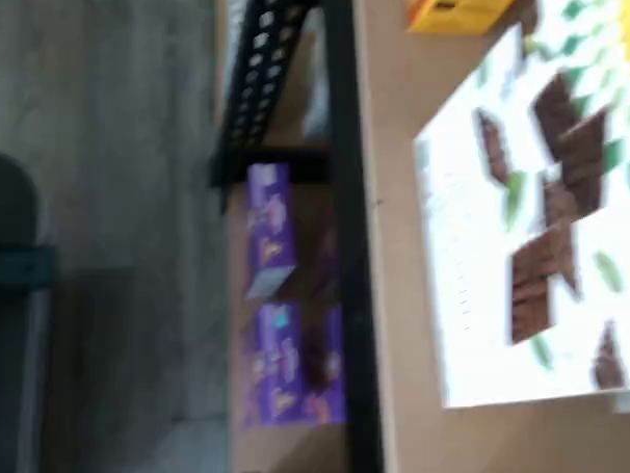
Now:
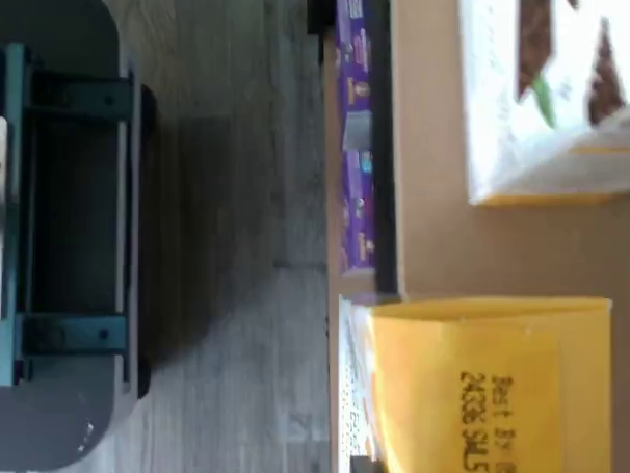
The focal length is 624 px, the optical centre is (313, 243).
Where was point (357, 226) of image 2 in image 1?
[272, 382]
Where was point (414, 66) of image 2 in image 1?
[393, 286]
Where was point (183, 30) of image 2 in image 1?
[83, 181]
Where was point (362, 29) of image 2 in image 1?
[277, 194]
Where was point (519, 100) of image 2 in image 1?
[512, 343]
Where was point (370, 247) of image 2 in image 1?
[288, 402]
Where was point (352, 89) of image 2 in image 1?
[266, 249]
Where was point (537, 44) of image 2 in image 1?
[534, 308]
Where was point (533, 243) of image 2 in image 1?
[501, 441]
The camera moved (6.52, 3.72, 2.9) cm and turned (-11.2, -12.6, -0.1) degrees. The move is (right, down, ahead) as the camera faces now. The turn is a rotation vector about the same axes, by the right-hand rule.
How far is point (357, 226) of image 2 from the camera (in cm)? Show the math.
Match in image 1: (272, 382)
Lens distortion: small
Corrected for the turn = (272, 382) rotated by (11.2, 12.6, 0.1) degrees = (410, 258)
Parallax in x = 410 - 357 = 53 px
Pixels from centre = 410 - 313 = 97 px
Depth = (focal length * move right - pixels from centre * move ahead) / parallax = (624 * 6.52 - 97 * 2.9) / 53 = (4068.48 - 281.3) / 53 = 3787.18 / 53 = 71.5 cm
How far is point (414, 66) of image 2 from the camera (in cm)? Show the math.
Match in image 1: (393, 286)
Lens distortion: small
Corrected for the turn = (393, 286) rotated by (11.2, 12.6, 0.1) degrees = (540, 162)
Parallax in x = 540 - 414 = 126 px
Pixels from centre = 540 - 313 = 227 px
Depth = (focal length * move right - pixels from centre * move ahead) / parallax = (624 * 6.52 - 227 * 2.9) / 126 = (4068.48 - 658.3) / 126 = 3410.18 / 126 = 27.1 cm
